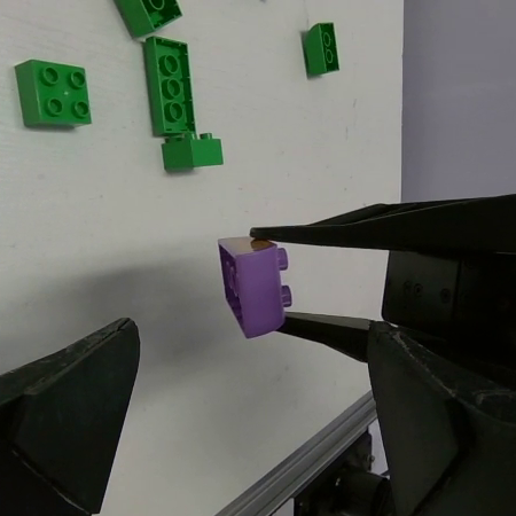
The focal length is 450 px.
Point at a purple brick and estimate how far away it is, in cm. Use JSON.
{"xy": [251, 263], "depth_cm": 16.4}
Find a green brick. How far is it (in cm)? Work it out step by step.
Position in the image: (53, 88)
Edges: (19, 96), (86, 88)
Apparent size = √((86 − 19)² + (96 − 88)²) = 67 px
True size ≈ 3.6 cm
Depth = focal length × true size / apparent size = 450 × 3.6 / 67 = 24.2 cm
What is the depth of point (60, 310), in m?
0.28
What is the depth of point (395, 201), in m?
0.70
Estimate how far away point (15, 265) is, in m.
0.26
